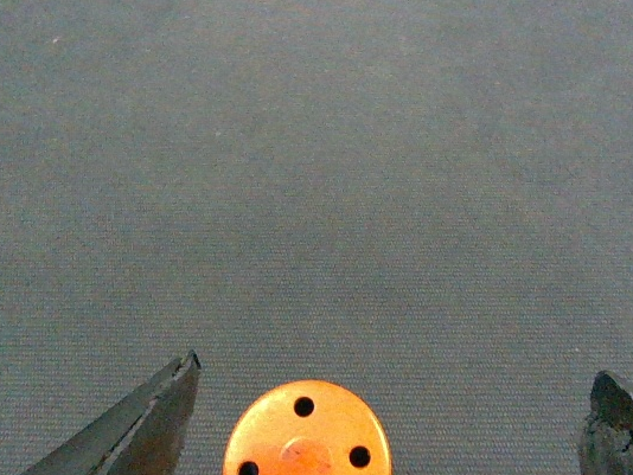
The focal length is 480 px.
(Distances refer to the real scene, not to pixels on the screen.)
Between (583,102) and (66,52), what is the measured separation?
0.395 meters

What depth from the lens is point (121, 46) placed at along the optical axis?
0.398 meters

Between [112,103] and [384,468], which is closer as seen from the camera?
[384,468]

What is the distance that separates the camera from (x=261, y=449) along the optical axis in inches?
4.88

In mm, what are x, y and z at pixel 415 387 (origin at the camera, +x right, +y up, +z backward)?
(45, -69, -212)

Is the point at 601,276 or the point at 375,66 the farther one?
the point at 375,66

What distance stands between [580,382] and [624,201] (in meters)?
0.123

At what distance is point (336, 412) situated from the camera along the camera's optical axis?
0.129 meters

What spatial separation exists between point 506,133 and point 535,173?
1.54 inches

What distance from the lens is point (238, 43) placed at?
39.3cm

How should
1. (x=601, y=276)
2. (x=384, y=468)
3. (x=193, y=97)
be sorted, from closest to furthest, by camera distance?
(x=384, y=468) < (x=601, y=276) < (x=193, y=97)

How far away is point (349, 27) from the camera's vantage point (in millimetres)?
401

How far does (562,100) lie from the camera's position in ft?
1.092

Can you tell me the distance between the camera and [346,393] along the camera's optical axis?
0.428 feet

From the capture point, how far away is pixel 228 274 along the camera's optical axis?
25.5 centimetres

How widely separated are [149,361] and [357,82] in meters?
0.241

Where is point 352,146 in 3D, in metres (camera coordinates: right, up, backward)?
(0.024, 0.059, -0.312)

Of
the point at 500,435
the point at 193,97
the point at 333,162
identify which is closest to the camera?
the point at 500,435

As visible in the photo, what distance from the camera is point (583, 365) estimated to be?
214 millimetres

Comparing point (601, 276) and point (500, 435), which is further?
point (601, 276)

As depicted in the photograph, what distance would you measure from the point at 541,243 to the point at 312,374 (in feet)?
0.475

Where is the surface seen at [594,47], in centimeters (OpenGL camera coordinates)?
(21.7, 14.8, -37.0)
